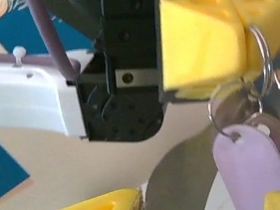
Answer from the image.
Q1. What is the distance between the camera and the spot at <49, 90>, in cm?
A1. 31.3

Q2. Work out how much farther the spot at <115, 86> lies from the camera than the spot at <233, 31> does. Measure in cm.
A2. 10.2

Q3. the camera and the spot at <182, 118> less than 43 centimetres apart? (Y/N)
A3. N

Q4. Figure out whether the spot at <255, 21> or the spot at <138, 105> is nearer the camera.
A4. spot at <255, 21>

Q5. What's the distance from my viewpoint to the spot at <195, 45>, in cm?
A5. 12.8

